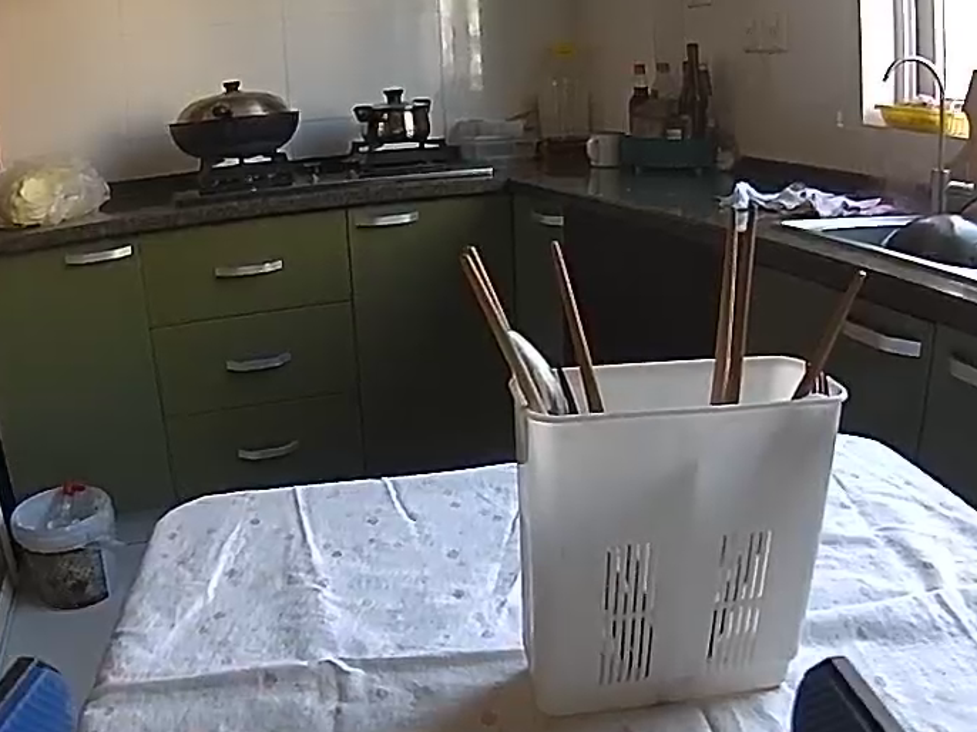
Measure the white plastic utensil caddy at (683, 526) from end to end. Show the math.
True size ≈ 16.4 cm
Edges: (678, 361), (689, 699)
Apparent size = √((689 - 678)² + (699 - 361)²) = 338 px
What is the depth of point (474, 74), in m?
2.457
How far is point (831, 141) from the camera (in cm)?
168.8
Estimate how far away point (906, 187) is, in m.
1.473
